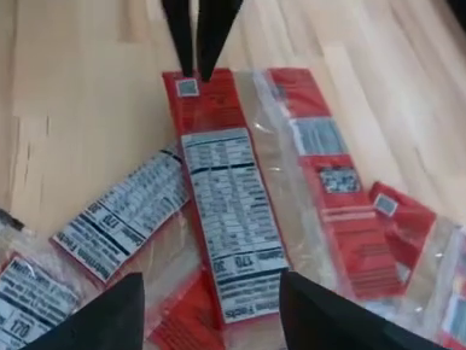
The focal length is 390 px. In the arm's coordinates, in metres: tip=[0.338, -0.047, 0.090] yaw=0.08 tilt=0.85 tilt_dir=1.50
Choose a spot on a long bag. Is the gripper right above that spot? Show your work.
Long bag: at (225, 217)
Going straight down, the gripper lands at: (167, 345)
Error right in the picture ~ 0.028 m
Error up in the picture ~ 0.065 m
Picture right, in the arm's axes = (cos(yaw), sin(yaw)) = (cos(0.08), sin(0.08)) = (0.997, 0.080)
Picture up, in the arm's axes = (-sin(yaw), cos(yaw)) = (-0.080, 0.997)
Move = error right * picture right + error up * picture up = 0.028 * (0.997, 0.080) + 0.065 * (-0.080, 0.997) = (0.023, 0.067) m
New position = tip + move = (0.338, -0.047) + (0.023, 0.067) = (0.361, 0.020) m
Distance to move = sqrt(0.023**2 + 0.067**2) = 0.071 m
Lined up (within 0.02 m)? 0.071 >= 0.02, so no
